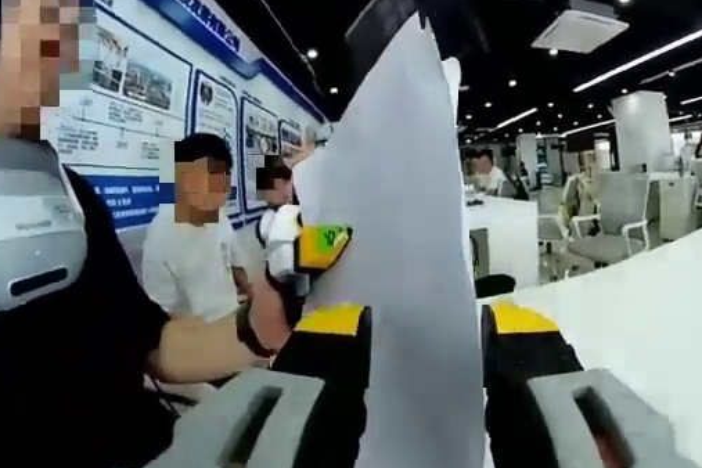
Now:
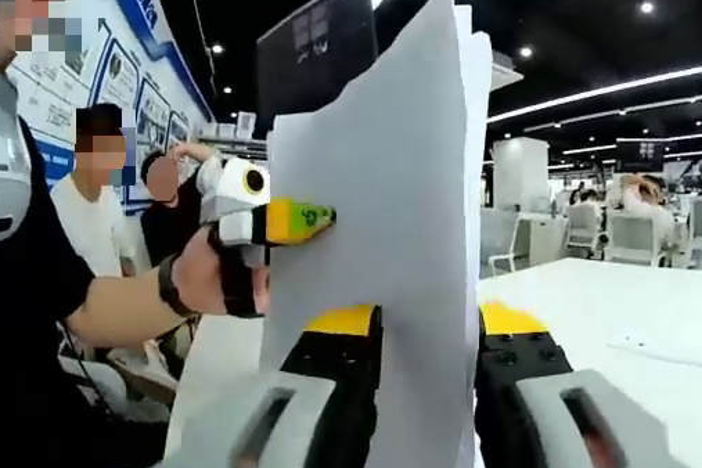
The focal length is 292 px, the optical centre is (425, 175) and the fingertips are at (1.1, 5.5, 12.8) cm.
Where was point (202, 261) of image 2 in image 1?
[268, 299]
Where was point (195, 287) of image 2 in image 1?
[268, 326]
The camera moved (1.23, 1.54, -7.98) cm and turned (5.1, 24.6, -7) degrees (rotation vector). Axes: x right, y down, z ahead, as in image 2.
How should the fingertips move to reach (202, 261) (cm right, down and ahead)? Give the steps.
In image 1: (268, 299)
Lens distortion: too large to triangulate
Depth by eye ≈ 19.7 cm
Right of the camera ≈ -20.1 cm
Down from the camera ≈ 7.7 cm
Offset = (right, down, depth) − fingertips = (-20.1, 7.7, 19.7) − (1.1, 5.5, 12.8) = (-21.2, 2.2, 6.9) cm
Between the fingers? no
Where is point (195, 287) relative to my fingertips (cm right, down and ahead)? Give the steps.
In image 1: (268, 326)
Lens distortion: too large to triangulate
Depth by eye ≈ 19.4 cm
Right of the camera ≈ -21.5 cm
Down from the camera ≈ 10.5 cm
Offset = (right, down, depth) − fingertips = (-21.5, 10.5, 19.4) − (1.1, 5.5, 12.8) = (-22.6, 5.0, 6.6) cm
Between the fingers? no
